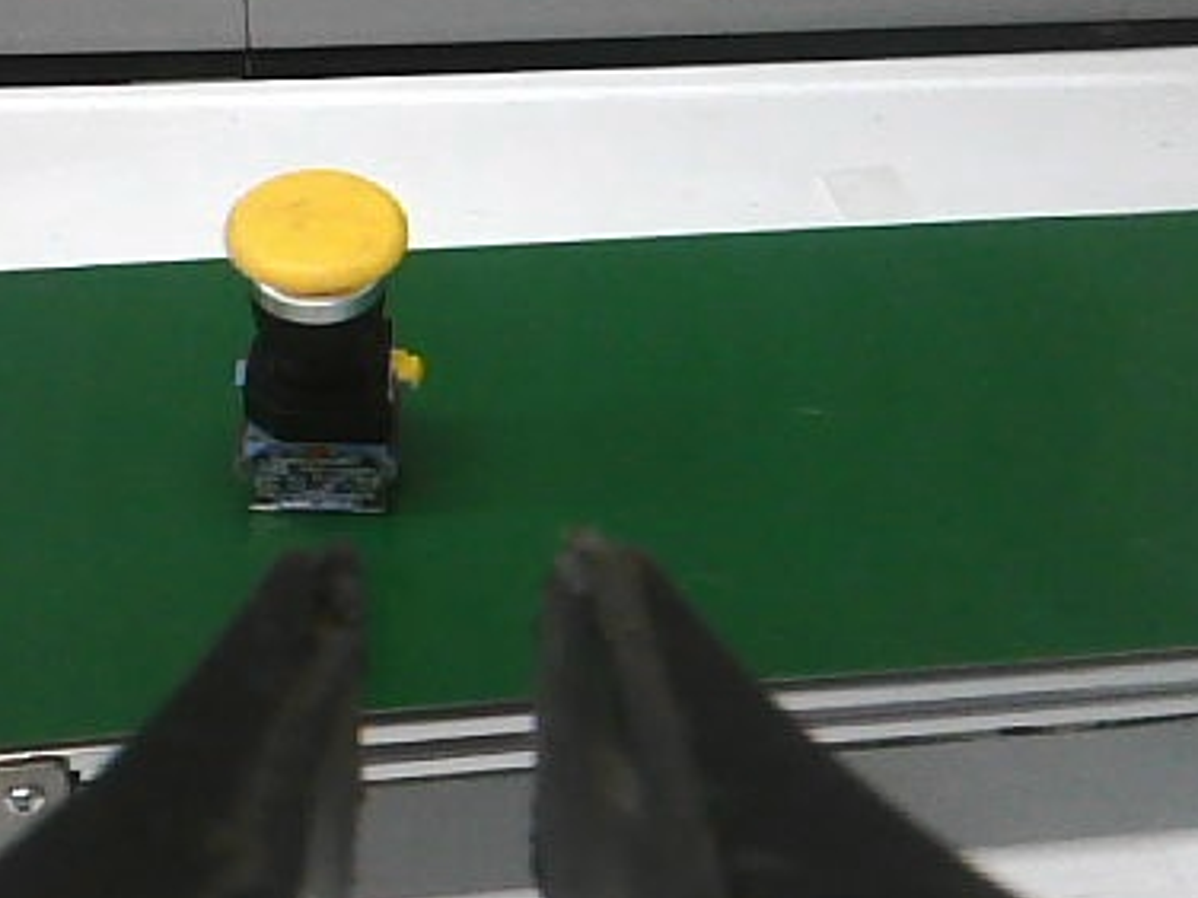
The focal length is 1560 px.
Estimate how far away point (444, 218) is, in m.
0.552
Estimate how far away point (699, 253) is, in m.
0.433
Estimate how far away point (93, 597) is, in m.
0.335
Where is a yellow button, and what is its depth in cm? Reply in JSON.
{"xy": [313, 230], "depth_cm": 32.1}
